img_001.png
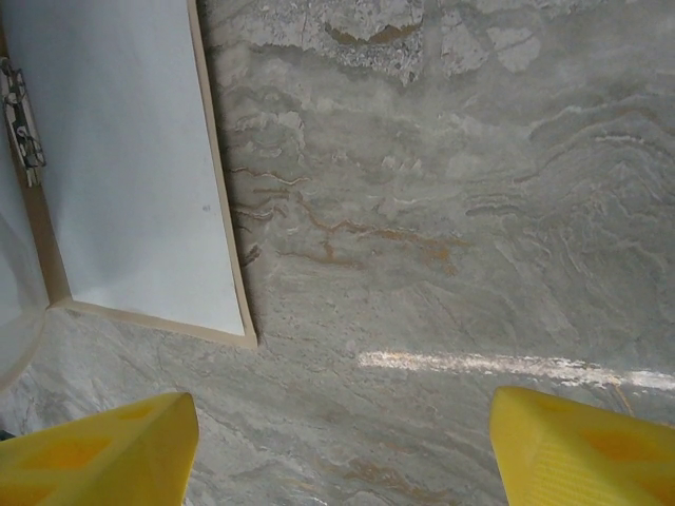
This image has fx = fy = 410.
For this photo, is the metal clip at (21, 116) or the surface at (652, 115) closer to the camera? surface at (652, 115)
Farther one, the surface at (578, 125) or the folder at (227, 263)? folder at (227, 263)
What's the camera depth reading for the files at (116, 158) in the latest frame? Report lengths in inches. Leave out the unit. 10.1
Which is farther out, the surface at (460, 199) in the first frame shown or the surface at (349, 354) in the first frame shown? surface at (349, 354) in the first frame shown
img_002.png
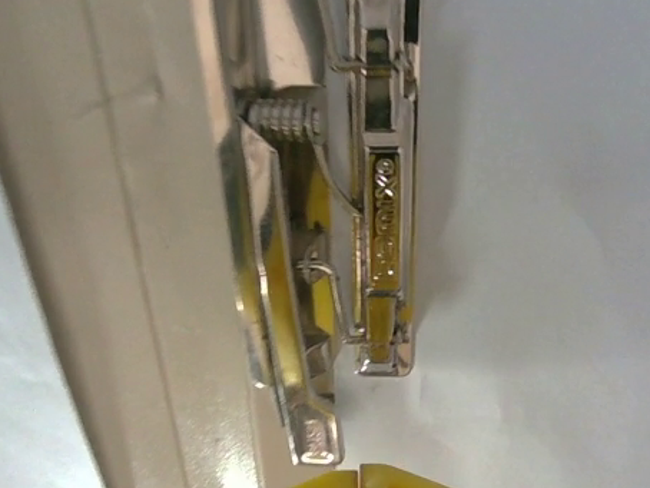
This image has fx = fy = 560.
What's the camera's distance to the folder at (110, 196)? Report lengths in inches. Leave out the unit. 4.1
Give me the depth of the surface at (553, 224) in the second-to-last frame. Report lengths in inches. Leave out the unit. 5.1
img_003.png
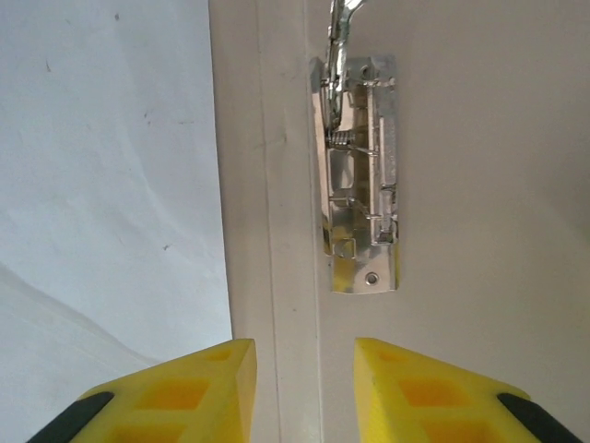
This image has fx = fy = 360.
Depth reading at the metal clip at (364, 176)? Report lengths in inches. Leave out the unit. 6.2
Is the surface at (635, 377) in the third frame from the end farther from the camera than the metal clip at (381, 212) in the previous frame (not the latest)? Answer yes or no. yes
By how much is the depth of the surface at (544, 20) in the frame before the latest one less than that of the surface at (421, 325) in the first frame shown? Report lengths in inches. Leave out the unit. 3.0
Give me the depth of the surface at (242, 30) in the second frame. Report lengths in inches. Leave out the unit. 3.4
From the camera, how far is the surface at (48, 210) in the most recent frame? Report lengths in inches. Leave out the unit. 6.4
